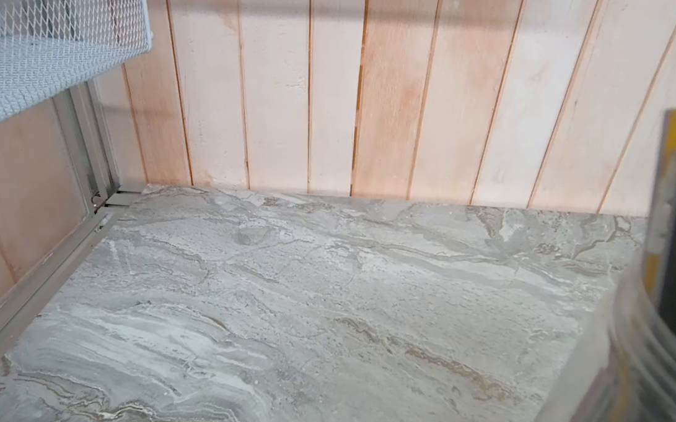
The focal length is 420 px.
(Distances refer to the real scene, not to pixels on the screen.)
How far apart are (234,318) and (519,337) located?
193 mm

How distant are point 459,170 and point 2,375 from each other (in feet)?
1.368

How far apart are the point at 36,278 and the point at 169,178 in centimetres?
17.6

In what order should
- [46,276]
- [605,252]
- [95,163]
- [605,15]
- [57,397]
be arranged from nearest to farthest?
[57,397], [46,276], [605,252], [605,15], [95,163]

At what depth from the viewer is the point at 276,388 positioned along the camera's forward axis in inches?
9.08

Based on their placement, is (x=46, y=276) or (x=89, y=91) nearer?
(x=46, y=276)

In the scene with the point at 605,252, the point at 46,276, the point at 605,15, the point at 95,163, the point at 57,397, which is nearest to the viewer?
the point at 57,397

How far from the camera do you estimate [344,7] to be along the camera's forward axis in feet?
1.293

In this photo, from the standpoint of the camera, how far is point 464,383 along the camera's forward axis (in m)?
0.241

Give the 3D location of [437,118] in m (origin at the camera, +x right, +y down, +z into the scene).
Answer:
(0.097, -0.082, 0.433)

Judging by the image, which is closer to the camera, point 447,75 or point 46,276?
point 46,276

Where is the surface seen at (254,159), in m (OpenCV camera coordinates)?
(-0.090, -0.049, 0.452)

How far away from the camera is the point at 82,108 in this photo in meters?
0.413

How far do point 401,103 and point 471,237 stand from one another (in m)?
0.143

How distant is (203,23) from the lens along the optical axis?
15.75 inches

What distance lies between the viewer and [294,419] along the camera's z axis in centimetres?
21.5

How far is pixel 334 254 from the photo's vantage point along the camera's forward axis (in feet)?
1.127

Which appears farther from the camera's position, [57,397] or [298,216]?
[298,216]

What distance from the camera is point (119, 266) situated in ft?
1.051

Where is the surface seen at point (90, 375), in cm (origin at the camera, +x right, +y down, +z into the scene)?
(-14.9, 9.3, 23.2)

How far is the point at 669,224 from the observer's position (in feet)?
0.250

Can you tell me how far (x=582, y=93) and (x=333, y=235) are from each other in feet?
0.896

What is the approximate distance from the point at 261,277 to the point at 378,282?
3.56 inches
